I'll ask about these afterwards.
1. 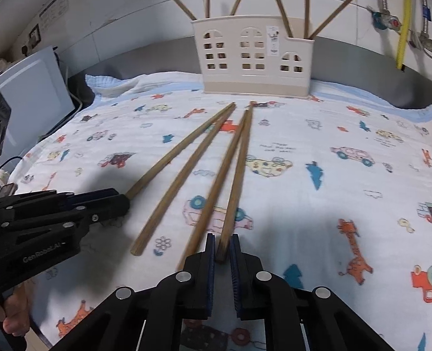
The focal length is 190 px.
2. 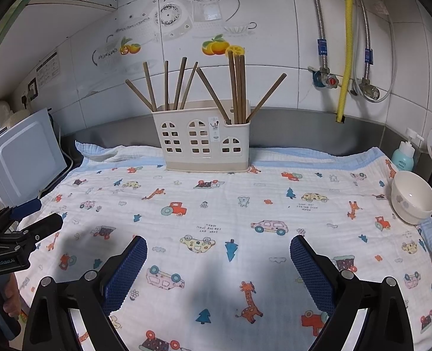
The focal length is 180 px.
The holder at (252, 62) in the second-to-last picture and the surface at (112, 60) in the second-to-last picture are 0.381 m apart.
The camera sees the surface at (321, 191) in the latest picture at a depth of 0.311 m.
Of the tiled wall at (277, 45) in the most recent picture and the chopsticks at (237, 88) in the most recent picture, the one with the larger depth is the tiled wall.
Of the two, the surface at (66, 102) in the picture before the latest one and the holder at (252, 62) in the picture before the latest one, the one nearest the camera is the holder at (252, 62) in the picture before the latest one.
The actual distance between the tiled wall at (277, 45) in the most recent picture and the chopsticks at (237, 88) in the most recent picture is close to 0.217 m.
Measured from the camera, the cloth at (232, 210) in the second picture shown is 0.291 m away.
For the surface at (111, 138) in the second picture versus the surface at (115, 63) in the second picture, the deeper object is the surface at (111, 138) in the second picture.
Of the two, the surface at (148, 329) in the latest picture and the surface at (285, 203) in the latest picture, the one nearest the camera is the surface at (148, 329) in the latest picture.
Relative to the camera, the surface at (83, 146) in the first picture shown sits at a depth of 0.266 m.
